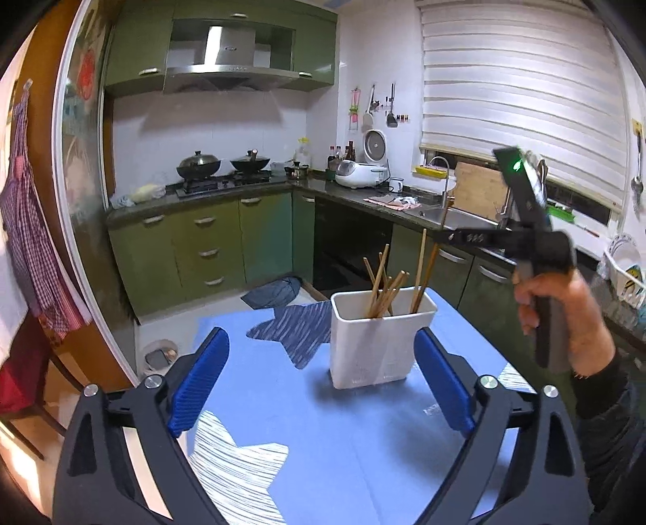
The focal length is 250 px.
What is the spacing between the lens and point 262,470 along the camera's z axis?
237 millimetres

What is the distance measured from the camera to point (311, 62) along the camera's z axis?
146.7 centimetres

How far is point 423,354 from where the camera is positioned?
105mm

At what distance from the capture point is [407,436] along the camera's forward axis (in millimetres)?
286

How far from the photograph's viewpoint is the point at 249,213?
1580 millimetres

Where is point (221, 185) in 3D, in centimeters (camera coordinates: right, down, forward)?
(-67.5, -53.8, 154.4)

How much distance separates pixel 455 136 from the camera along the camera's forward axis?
123.0 centimetres

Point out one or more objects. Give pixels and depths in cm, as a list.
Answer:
- white rectangular holder [376,343]: 32.1 cm
- blue table [323,444]: 28.1 cm
- blue striped star-shaped mat [299,331]: 49.6 cm

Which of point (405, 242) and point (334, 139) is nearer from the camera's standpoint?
point (405, 242)

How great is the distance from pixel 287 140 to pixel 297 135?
0.379 ft

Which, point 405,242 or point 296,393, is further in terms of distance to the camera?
point 405,242

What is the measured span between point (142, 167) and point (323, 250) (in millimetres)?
1513

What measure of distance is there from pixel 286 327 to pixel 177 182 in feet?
5.650

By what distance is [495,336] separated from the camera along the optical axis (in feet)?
2.480

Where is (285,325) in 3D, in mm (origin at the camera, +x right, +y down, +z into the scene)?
(-74, 129, 514)

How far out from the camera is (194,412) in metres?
0.076

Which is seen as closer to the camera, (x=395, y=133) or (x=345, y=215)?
(x=345, y=215)

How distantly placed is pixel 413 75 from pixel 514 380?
1761 mm
